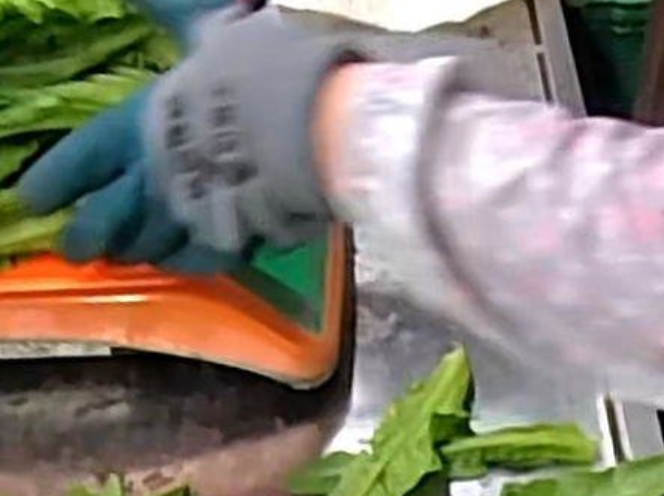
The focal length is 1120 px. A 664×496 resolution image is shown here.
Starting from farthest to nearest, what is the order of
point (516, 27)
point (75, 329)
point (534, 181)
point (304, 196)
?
point (516, 27) > point (75, 329) > point (304, 196) > point (534, 181)

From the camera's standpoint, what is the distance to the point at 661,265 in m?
0.359

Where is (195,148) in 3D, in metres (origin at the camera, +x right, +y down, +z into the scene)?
(-0.052, -0.038, 0.430)

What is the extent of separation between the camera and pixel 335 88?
0.407 meters

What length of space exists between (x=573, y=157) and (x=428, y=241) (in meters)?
0.055

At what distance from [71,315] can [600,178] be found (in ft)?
1.000

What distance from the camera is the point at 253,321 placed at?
1.904 ft

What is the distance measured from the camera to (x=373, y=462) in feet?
1.865

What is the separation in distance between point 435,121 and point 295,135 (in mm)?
57

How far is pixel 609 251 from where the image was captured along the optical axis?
0.366 metres

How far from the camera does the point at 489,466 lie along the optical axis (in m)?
0.571

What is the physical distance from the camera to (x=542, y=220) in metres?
0.375

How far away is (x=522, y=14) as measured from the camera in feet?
2.814

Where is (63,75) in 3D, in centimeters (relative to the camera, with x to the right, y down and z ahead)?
(-12.7, -8.1, 53.4)

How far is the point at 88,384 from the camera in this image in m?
0.635

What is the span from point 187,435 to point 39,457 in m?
0.083

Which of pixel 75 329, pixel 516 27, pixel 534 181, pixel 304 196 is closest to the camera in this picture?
pixel 534 181

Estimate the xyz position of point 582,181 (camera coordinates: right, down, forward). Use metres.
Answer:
(0.081, -0.021, 0.369)

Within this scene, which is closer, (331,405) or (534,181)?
(534,181)

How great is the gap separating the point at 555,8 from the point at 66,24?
0.461 metres

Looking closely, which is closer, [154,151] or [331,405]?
[154,151]

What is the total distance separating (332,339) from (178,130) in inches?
7.84
